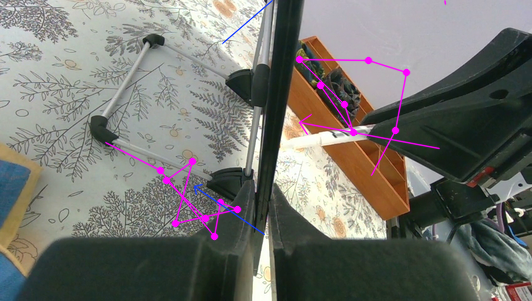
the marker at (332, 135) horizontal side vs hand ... right
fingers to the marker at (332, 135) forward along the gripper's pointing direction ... 5.6 centimetres
